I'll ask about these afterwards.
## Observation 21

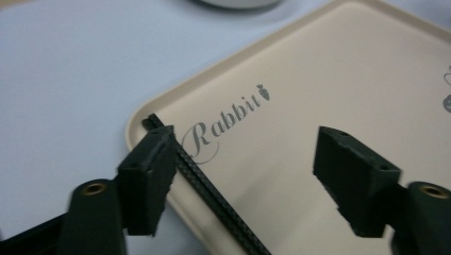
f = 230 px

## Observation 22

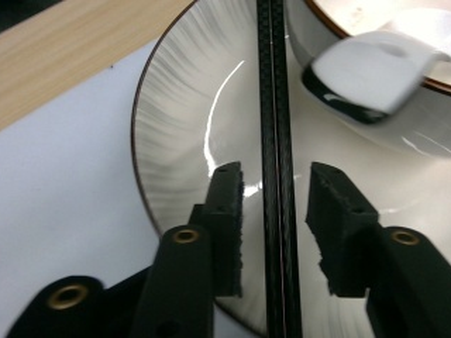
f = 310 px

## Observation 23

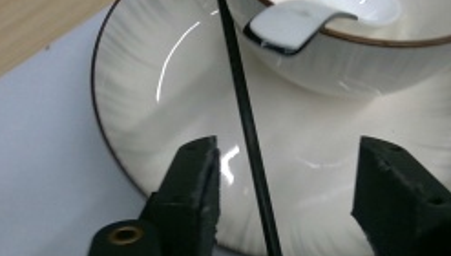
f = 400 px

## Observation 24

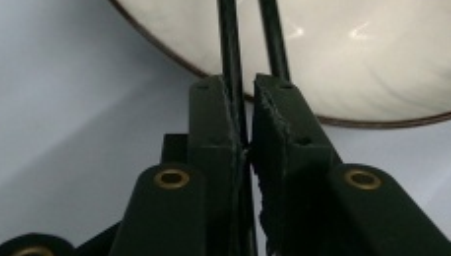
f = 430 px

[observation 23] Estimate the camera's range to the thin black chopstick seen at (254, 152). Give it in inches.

7.2

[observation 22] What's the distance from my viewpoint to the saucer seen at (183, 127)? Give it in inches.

5.4

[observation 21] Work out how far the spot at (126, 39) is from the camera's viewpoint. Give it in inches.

10.0

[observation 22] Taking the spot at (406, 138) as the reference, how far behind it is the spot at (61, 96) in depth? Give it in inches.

3.1

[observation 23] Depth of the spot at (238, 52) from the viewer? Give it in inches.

8.3

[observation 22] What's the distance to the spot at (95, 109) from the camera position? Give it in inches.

6.5

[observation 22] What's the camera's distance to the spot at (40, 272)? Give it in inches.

5.4

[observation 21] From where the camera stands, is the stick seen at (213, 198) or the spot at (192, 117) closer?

stick seen at (213, 198)

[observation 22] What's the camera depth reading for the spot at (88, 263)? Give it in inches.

5.4

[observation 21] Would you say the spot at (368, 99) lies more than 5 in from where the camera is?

yes

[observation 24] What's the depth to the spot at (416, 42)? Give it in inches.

6.2

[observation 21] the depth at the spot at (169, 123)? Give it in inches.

7.6

